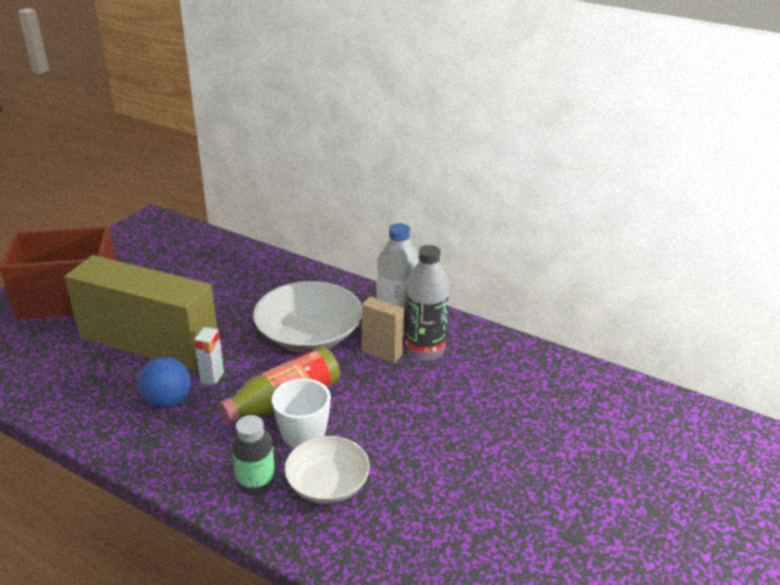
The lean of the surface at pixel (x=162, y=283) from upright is 90 degrees.
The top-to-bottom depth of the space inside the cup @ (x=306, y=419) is 5.4 centimeters.
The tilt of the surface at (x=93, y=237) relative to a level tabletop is 90 degrees.
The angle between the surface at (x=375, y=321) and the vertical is 0 degrees.
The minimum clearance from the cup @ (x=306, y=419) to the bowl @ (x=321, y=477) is 1.1 centimeters.
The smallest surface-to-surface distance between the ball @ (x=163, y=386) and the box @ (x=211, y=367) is 2.0 centimeters.
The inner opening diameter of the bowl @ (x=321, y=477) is 9.6 centimeters.
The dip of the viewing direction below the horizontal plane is 35 degrees.
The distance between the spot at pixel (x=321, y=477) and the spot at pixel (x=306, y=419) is 7.1 centimeters.
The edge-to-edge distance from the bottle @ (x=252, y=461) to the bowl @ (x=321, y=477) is 1.5 centimeters.
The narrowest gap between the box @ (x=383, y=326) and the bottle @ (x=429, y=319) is 0.9 centimeters.
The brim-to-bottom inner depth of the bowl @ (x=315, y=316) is 3.9 centimeters.
